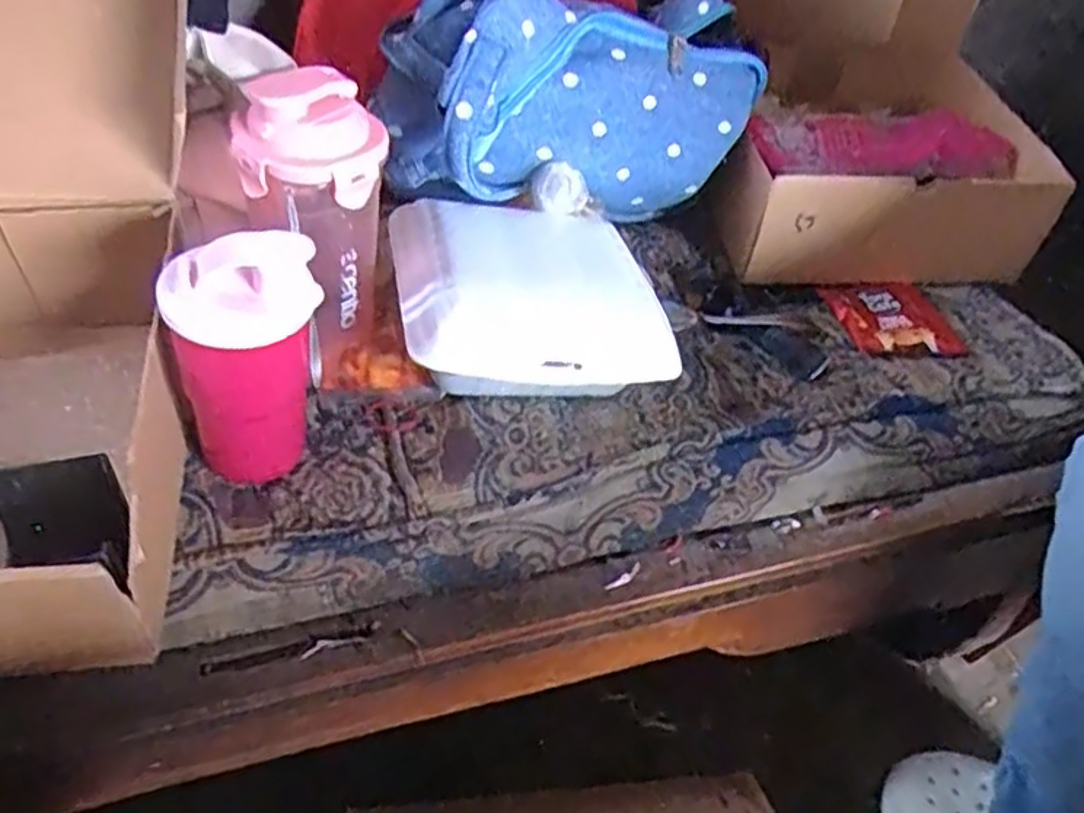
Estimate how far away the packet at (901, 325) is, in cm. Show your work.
Endpoints: (817, 287), (967, 353)
Physical span ≈ 13.4 cm
Span in pixels = √((967 − 817)² + (353 − 287)²) = 164 px
Focal length ≈ 820 px
Depth = focal length × physical span ÷ span in pixels = 820 × 13.4 ÷ 164 = 67.0 cm
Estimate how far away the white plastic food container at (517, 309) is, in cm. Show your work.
Endpoints: (398, 300), (659, 300)
Physical span ≈ 18.5 cm
Span in pixels = 659 − 398 = 261 px
Depth = focal length × physical span ÷ span in pixels = 820 × 18.5 ÷ 261 = 58.1 cm
